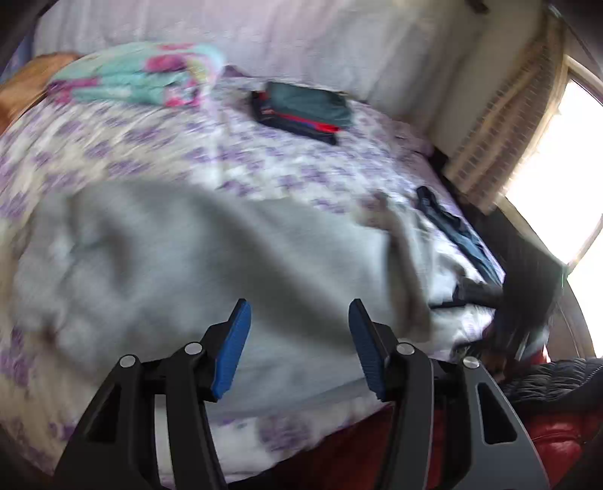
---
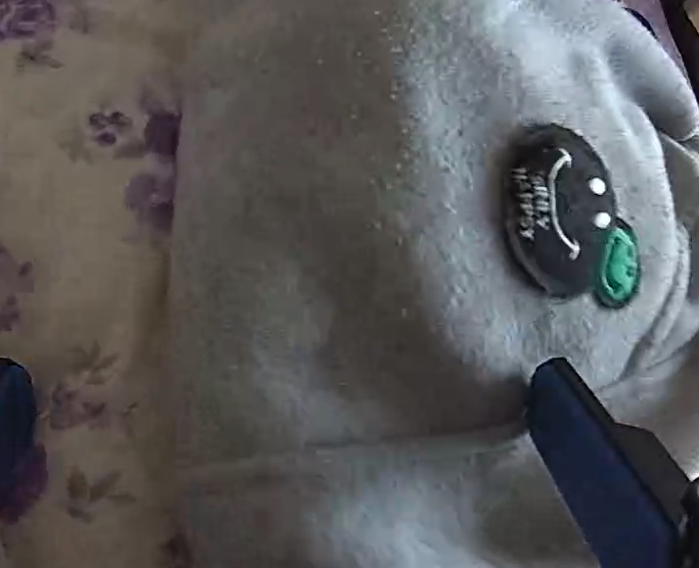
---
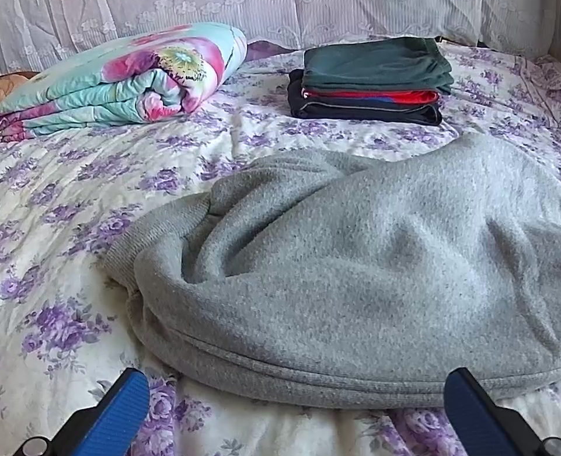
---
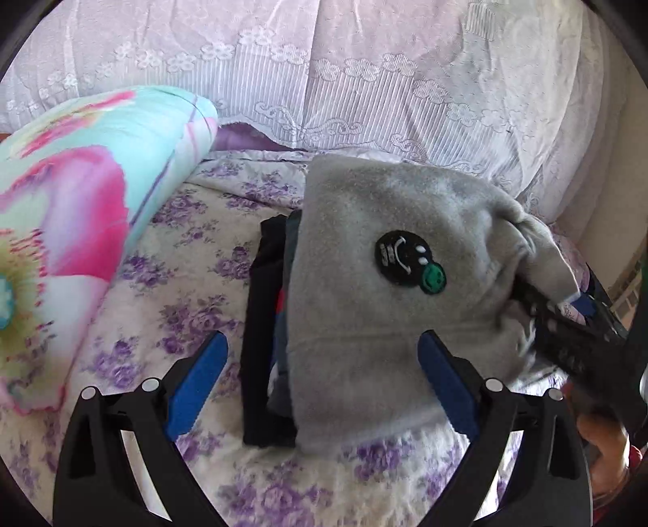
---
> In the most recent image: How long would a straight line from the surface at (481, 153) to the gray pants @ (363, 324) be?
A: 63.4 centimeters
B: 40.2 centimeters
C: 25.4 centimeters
B
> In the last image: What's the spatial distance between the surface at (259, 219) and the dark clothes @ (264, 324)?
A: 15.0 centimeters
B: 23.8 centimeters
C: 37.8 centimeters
A
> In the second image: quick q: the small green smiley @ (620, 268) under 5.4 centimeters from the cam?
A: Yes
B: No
B
